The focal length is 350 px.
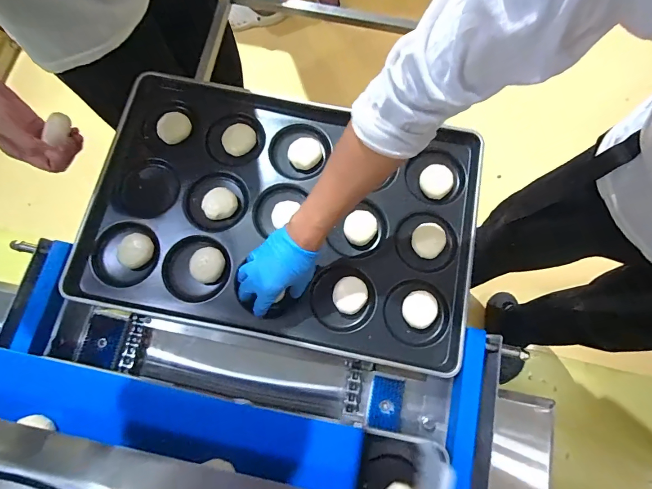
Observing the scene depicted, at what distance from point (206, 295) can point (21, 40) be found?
1.484 ft

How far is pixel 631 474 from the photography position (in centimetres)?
125.3

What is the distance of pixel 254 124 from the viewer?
62.6 centimetres

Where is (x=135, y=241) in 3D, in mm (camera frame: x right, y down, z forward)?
(-304, -5, 561)

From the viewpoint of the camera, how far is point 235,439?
0.453m

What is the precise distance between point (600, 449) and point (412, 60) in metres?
1.588

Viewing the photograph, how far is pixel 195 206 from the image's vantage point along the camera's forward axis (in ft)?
1.920

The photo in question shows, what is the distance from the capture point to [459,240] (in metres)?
0.576

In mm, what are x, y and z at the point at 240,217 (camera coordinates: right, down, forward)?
(-140, -45, 579)

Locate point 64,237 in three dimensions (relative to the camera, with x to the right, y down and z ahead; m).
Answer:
(-0.996, -0.025, 1.341)

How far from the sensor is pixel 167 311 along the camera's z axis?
52.8 cm

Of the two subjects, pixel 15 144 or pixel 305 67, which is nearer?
pixel 15 144

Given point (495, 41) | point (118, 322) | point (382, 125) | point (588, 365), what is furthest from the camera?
point (588, 365)

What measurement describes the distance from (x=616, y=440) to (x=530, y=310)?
2.114 ft

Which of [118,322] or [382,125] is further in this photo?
[118,322]

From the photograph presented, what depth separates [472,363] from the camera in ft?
1.680

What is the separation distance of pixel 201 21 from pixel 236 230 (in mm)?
434

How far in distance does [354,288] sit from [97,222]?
17.14 inches

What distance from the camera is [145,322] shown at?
0.546 metres

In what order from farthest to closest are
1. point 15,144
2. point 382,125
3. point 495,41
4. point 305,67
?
1. point 305,67
2. point 15,144
3. point 382,125
4. point 495,41

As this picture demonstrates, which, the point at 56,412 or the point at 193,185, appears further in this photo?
the point at 193,185

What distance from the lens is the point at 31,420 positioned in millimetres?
433

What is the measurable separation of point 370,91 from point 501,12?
5.64 inches
